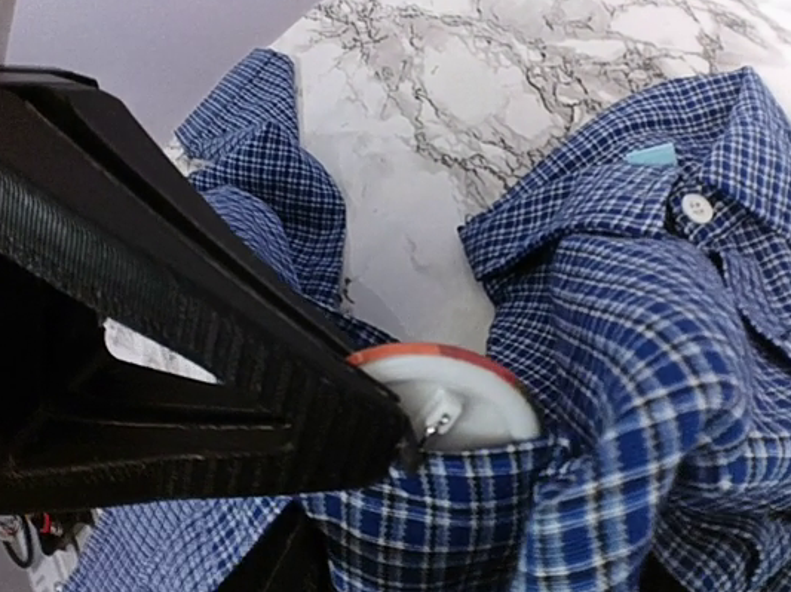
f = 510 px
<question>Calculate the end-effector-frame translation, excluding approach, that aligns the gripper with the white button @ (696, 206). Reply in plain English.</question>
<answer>3.7 in right and 1.2 in up, then it's aligned.</answer>
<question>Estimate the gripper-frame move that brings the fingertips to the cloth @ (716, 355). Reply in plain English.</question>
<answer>Travel 2.1 in right, 1.3 in up and 0.3 in forward.</answer>
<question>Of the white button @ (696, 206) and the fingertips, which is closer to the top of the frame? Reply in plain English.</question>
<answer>The white button @ (696, 206) is closer to the top edge than the fingertips.</answer>
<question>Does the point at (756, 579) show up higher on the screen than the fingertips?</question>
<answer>No.</answer>
